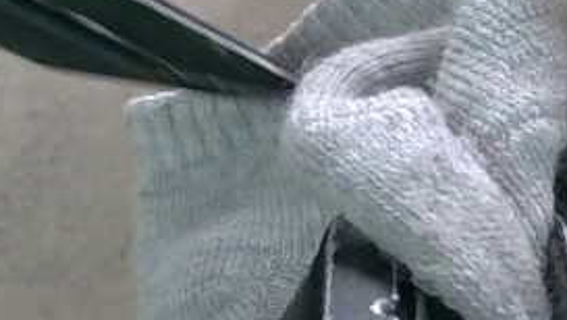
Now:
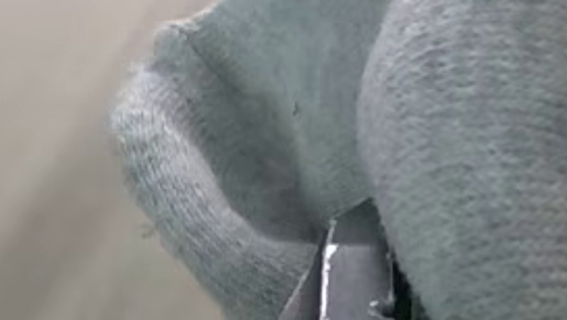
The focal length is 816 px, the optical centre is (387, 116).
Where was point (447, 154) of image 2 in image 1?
moved
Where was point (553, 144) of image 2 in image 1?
moved
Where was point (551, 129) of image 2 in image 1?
moved
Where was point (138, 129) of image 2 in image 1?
moved
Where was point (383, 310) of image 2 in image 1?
on the gripper
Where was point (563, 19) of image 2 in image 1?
moved
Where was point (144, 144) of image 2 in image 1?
moved
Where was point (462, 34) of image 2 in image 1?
moved
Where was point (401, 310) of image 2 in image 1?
on the gripper
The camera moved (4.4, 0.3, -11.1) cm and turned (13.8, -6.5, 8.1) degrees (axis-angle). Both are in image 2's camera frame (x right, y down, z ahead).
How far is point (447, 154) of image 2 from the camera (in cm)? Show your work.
Same point in image 1: it moved, so can't triangulate
Depth by eye ≈ 6.4 cm
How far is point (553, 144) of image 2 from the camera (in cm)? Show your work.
Same point in image 1: it moved, so can't triangulate
Depth by eye ≈ 6.4 cm
